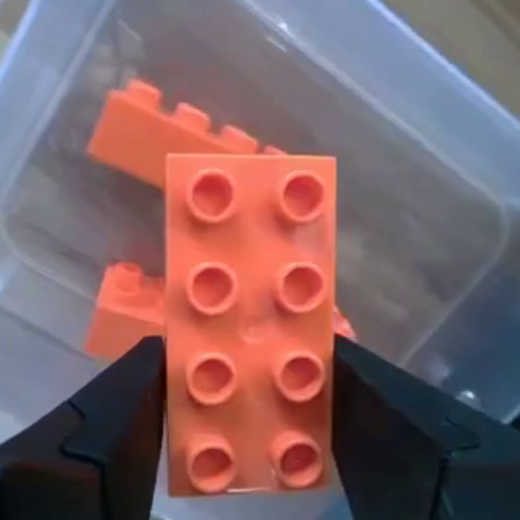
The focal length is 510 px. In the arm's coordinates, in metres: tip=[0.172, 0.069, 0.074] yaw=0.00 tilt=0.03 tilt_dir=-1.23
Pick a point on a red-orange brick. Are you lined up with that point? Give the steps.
Red-orange brick: at (249, 325)
Where the gripper would land: (244, 355)
Error right in the image ≈ -0.001 m
Error up in the image ≈ 0.014 m
Image right, in the arm's axes = (cos(yaw), sin(yaw)) = (cos(0.00), sin(0.00)) = (1.000, 0.000)
Image up, in the arm's axes = (-sin(yaw), cos(yaw)) = (0.000, 1.000)
Move = error right · image right + error up · image up = -0.001 · (1.000, 0.000) + 0.014 · (0.000, 1.000) = (-0.001, 0.014) m
New position = tip + move = (0.172, 0.069) + (-0.001, 0.014) = (0.171, 0.083) m
Distance to move = √((-0.001)² + 0.014²) = 0.014 m
Lined up (within 0.02 m)? 0.014 < 0.02, so yes
